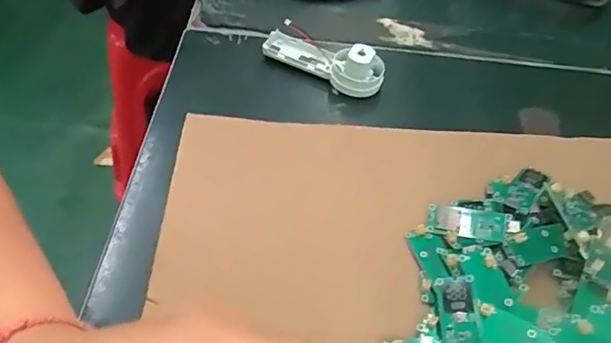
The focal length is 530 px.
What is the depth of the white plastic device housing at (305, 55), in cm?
40.0
